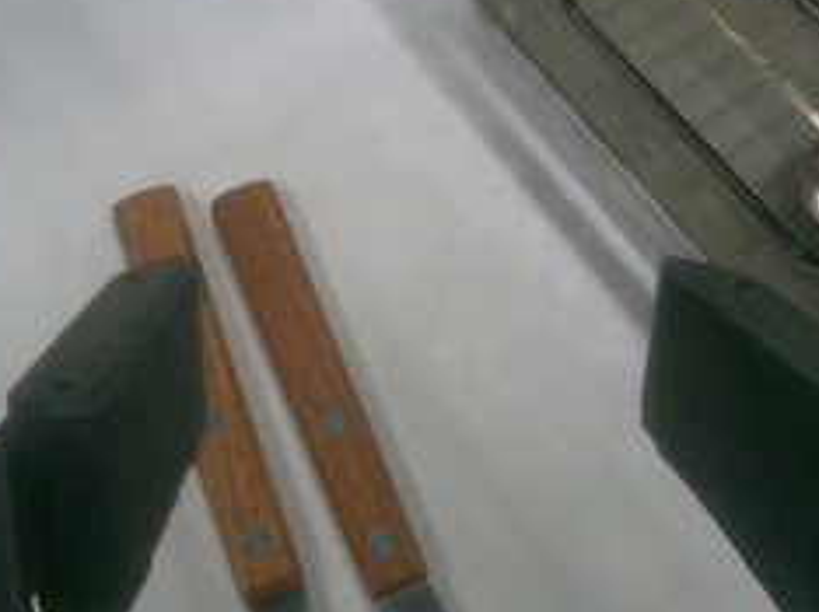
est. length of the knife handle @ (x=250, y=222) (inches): 3.8
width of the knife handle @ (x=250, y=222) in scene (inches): 0.6
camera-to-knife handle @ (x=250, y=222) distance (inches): 7.2
